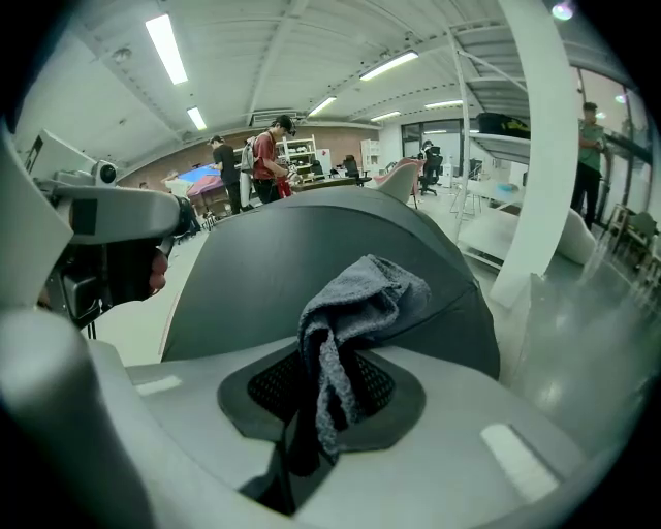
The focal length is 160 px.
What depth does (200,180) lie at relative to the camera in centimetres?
354.4

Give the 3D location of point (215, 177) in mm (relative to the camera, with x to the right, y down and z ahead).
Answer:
(-3376, -2507, 3697)

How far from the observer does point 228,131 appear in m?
3.42

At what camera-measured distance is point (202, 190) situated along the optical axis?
369.3 cm

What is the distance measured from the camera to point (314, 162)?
4572mm

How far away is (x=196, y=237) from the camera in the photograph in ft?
10.53

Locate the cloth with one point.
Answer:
(355, 309)

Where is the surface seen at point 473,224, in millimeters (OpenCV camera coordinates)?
(1486, -384, 1260)

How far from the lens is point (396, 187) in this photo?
2.800 ft

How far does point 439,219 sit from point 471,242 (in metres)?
1.20

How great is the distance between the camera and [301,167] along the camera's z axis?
14.812 feet

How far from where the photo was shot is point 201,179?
3.54 meters
